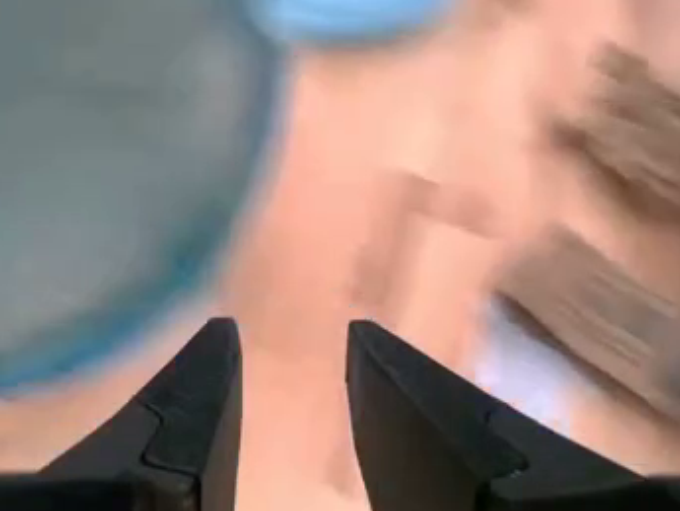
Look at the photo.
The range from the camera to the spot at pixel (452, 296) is 14.6in.
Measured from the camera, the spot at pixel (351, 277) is 14.6in away.
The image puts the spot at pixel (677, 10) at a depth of 19.9in.
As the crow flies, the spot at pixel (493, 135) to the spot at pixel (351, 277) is 5.6in.
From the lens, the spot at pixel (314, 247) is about 14.8in away.
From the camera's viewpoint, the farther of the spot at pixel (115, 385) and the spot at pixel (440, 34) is the spot at pixel (440, 34).
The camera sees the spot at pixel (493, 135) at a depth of 17.0in.
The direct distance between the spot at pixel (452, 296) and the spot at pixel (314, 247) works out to 3.2in.
